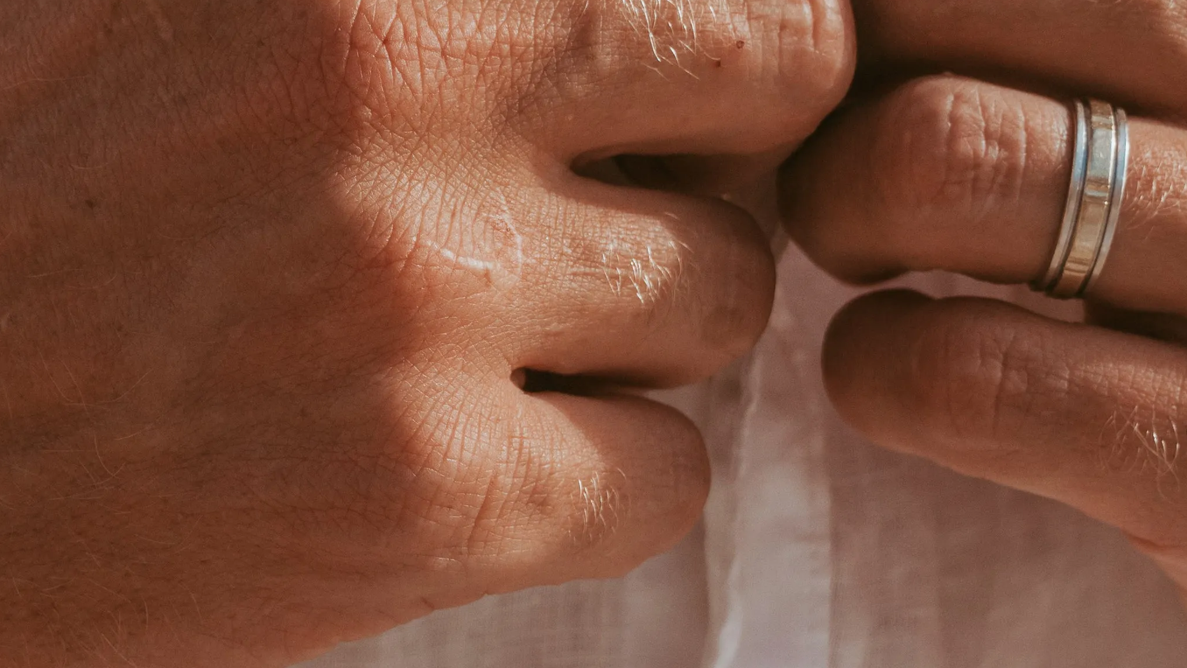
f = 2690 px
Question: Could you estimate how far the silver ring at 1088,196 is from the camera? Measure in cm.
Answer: Somewhere near 29.0cm.

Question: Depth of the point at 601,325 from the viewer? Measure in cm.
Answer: Roughly 28.8cm.

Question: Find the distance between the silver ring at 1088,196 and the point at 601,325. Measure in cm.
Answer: It comes to 5.4cm.

